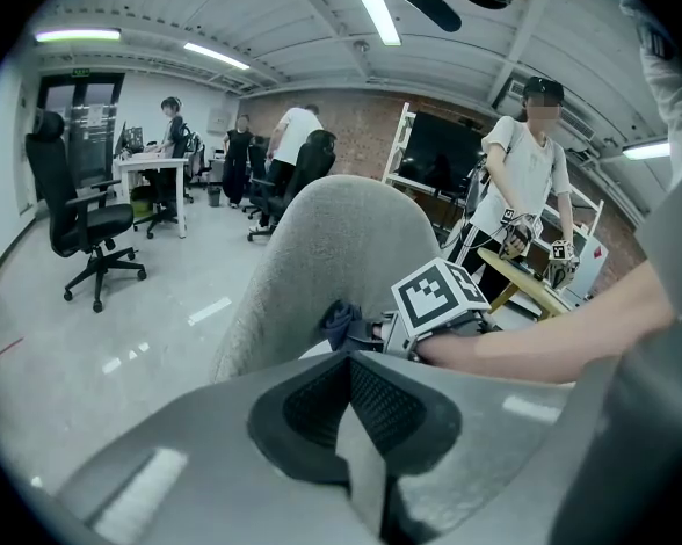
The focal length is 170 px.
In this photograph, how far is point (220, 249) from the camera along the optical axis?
140.9 cm

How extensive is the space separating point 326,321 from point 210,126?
18.620ft

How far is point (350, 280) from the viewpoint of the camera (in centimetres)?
27.5

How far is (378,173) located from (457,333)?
118.31 inches

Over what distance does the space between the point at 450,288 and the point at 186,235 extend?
7.029ft

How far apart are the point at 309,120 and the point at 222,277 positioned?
1603 mm

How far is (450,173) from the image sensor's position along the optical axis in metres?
1.388

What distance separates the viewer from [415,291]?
181 millimetres

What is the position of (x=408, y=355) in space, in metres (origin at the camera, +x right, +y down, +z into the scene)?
(0.071, 0.088, 0.169)

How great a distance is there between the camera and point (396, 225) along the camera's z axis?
0.276 metres

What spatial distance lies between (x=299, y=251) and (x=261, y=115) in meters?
4.984

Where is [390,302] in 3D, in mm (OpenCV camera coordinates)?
(95, 58, 329)

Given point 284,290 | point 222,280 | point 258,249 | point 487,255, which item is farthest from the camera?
point 258,249

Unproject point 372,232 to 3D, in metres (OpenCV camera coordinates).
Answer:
(0.049, -0.062, 0.263)

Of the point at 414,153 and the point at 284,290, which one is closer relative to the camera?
the point at 284,290

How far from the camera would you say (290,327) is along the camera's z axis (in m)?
0.208

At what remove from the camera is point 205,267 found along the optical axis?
1154 millimetres

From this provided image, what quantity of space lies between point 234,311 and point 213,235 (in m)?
1.133

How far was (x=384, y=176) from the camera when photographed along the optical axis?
2017mm

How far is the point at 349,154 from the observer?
8.767ft

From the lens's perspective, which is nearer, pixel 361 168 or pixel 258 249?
pixel 258 249

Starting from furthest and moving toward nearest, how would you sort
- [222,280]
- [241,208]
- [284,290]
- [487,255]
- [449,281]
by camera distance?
[241,208], [222,280], [487,255], [284,290], [449,281]

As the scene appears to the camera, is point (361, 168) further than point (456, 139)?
Yes
